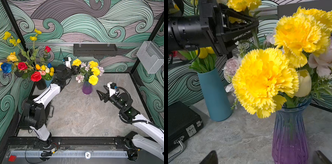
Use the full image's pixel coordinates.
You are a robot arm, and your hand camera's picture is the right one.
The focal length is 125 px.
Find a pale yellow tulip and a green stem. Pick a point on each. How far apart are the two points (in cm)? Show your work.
Pale yellow tulip: at (304, 82), depth ~ 19.3 cm
Green stem: at (255, 34), depth ~ 26.7 cm
Offset across the image ~ 12.6 cm
Depth offset = 26.7 - 19.3 = 7.4 cm
Straight-line distance = sqrt(offset across the image**2 + depth offset**2) = sqrt(12.6**2 + 7.4**2) = 14.6 cm
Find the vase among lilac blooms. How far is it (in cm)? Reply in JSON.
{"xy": [290, 138], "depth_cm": 30.5}
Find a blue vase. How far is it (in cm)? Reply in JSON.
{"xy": [214, 96], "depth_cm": 50.7}
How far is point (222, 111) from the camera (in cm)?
54.6
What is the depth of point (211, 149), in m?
0.444
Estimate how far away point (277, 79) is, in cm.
13.1
